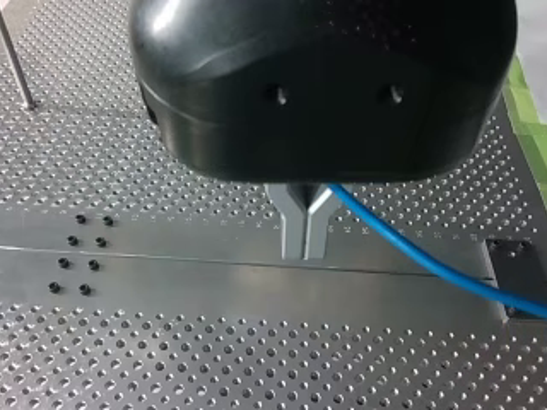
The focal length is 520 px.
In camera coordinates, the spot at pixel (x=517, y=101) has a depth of 29.8 inches.
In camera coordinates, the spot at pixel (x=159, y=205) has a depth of 23.4 inches.
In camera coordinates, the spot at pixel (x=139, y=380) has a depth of 17.8 inches.
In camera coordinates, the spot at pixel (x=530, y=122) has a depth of 28.6 inches.
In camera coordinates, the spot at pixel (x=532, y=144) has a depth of 27.4 inches.
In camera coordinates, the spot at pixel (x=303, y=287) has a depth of 20.8 inches.
